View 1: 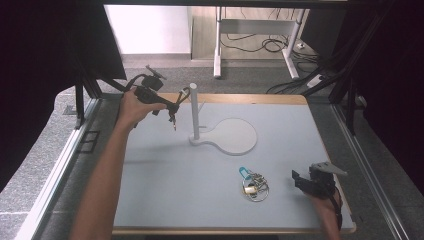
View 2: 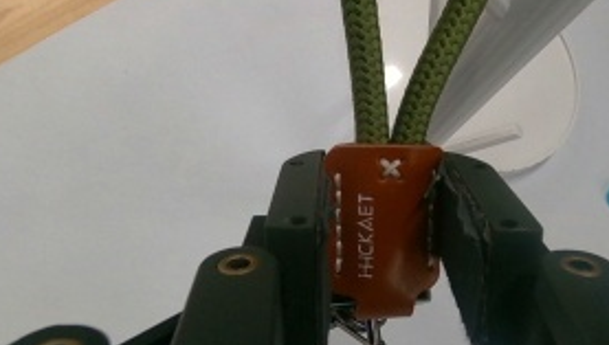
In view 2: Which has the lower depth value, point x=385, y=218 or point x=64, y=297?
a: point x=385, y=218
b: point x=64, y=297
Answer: a
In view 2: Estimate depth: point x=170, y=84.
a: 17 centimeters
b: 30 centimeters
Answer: b
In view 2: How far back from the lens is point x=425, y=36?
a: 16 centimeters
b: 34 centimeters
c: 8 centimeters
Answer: b
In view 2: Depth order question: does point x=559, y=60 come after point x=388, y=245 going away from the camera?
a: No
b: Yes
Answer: b
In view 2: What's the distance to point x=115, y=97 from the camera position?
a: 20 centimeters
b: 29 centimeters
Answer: b
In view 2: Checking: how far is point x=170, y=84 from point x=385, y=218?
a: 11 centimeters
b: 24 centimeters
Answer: b
